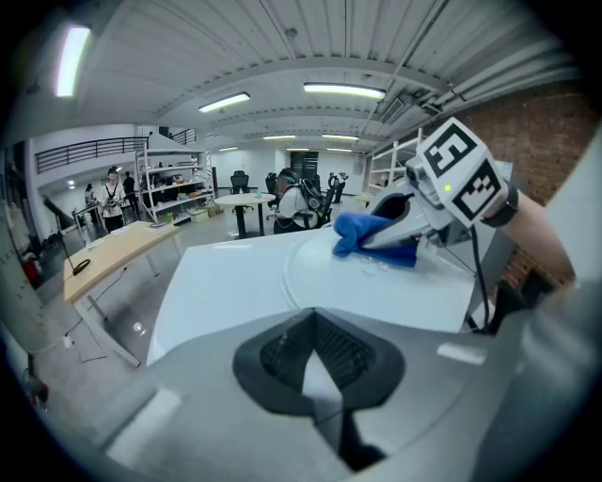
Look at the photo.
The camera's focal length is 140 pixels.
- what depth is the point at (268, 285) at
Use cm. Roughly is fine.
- It's 16 cm away.
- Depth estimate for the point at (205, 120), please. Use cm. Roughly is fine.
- Around 275 cm.
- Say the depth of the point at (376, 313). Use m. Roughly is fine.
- Somewhere near 0.13 m.
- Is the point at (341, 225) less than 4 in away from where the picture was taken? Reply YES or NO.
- NO.
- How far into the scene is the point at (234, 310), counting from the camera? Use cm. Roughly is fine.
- It's 12 cm away.
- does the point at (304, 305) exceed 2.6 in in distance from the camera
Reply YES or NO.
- YES.
